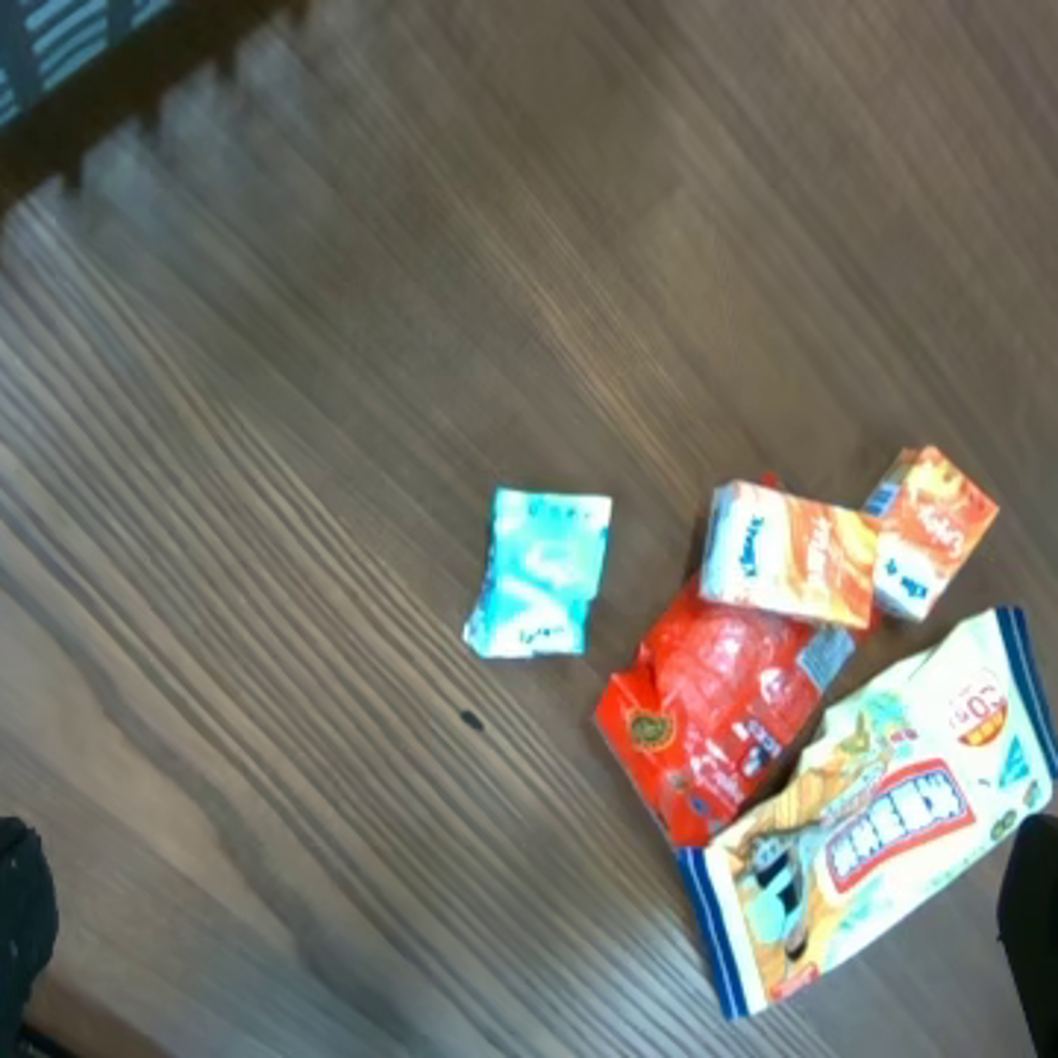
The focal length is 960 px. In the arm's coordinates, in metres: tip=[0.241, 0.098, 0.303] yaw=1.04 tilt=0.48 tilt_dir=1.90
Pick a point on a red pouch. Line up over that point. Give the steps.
Red pouch: at (706, 706)
Going straight down, the gripper lands at: (276, 538)
Gap right in the picture ≈ 0.184 m
Gap up in the picture ≈ -0.077 m
Picture right, in the arm's axes = (cos(yaw), sin(yaw)) = (cos(1.04), sin(1.04)) = (0.506, 0.862)
Picture up, in the arm's axes = (-sin(yaw), cos(yaw)) = (-0.862, 0.506)
Move = gap right × picture right + gap up × picture up = 0.184 × (0.506, 0.862) + (-0.077) × (-0.862, 0.506) = (0.159, 0.120) m
Goal = tip + move = (0.241, 0.098) + (0.159, 0.120) = (0.400, 0.218) m
Distance to move = √(0.159² + 0.120²) = 0.199 m
Lined up to begin with (within 0.02 m)? 0.199 ≥ 0.02, so no
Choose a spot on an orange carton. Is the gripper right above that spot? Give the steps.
Orange carton: at (933, 512)
Going straight down, the gripper lands at: (276, 538)
Gap right in the picture ≈ 0.311 m
Gap up in the picture ≈ 0.008 m
Picture right, in the arm's axes = (cos(yaw), sin(yaw)) = (cos(1.04), sin(1.04)) = (0.506, 0.862)
Picture up, in the arm's axes = (-sin(yaw), cos(yaw)) = (-0.862, 0.506)
Move = gap right × picture right + gap up × picture up = 0.311 × (0.506, 0.862) + 0.008 × (-0.862, 0.506) = (0.150, 0.272) m
Goal = tip + move = (0.241, 0.098) + (0.150, 0.272) = (0.391, 0.370) m
Distance to move = √(0.150² + 0.272²) = 0.311 m
Lined up (within 0.02 m)? 0.311 ≥ 0.02, so no
